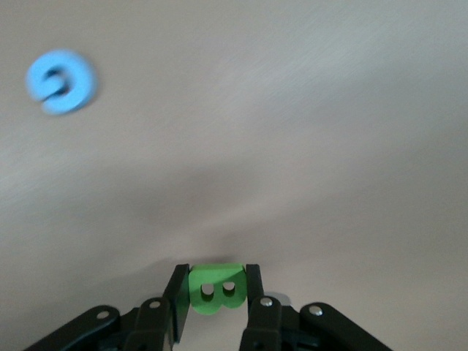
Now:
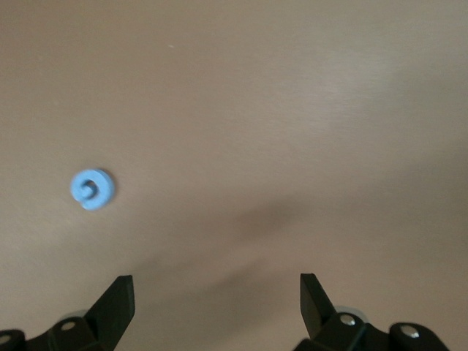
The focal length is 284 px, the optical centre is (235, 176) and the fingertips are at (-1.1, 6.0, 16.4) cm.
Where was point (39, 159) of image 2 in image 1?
out of view
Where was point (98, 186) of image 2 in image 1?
[73, 79]
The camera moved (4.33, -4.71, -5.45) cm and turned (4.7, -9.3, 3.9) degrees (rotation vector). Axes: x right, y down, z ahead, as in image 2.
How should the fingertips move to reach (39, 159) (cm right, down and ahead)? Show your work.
Same point in image 1: out of view, so can't triangulate
Estimated depth ≈ 23.8 cm
Right of the camera ≈ -16.6 cm
Down from the camera ≈ -1.4 cm
From the fingertips = (right, down, depth) - fingertips = (-16.6, -1.4, 23.8) - (-1.1, 6.0, 16.4) = (-15.5, -7.4, 7.4) cm
Is that point where the fingertips would close? no
